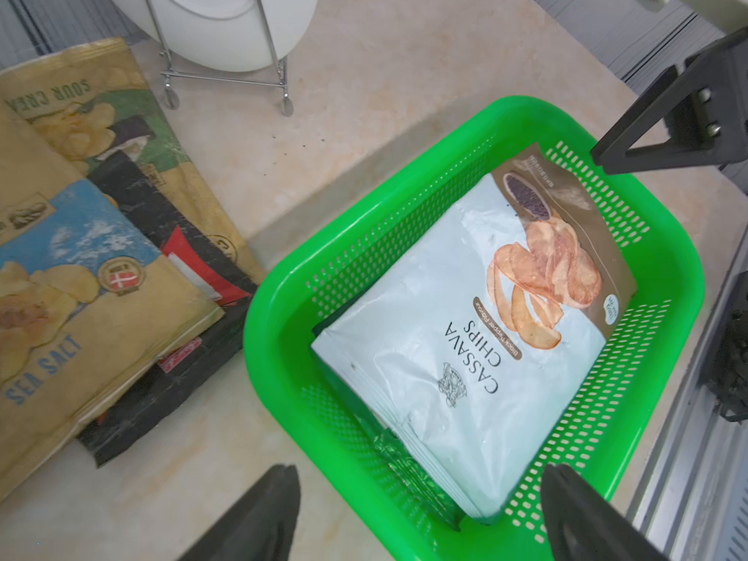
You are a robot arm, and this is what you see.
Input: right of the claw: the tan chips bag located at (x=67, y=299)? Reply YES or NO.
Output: NO.
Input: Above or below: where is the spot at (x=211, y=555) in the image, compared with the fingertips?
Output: Below.
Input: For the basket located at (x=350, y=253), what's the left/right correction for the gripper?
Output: 46 mm left.
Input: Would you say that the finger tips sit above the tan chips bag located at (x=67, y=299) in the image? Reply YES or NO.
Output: NO.
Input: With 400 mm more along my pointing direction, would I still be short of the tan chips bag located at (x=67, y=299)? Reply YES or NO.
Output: NO.
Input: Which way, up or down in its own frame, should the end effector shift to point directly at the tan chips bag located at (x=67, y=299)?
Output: Down.
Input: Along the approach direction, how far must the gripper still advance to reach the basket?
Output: 170 mm.
